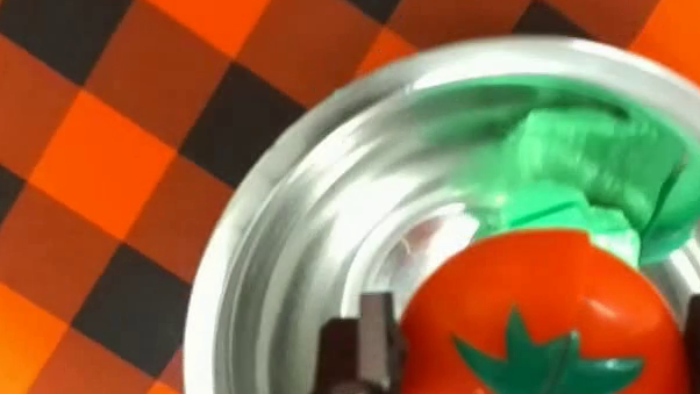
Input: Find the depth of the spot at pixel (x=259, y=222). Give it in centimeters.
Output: 25.8 cm.
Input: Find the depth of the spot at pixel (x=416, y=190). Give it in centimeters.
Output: 30.8 cm.
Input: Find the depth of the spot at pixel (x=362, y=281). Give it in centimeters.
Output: 31.8 cm.
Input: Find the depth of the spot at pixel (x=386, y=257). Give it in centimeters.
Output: 31.9 cm.
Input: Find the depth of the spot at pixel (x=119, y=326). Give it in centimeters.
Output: 34.4 cm.
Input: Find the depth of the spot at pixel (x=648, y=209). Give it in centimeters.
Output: 28.8 cm.
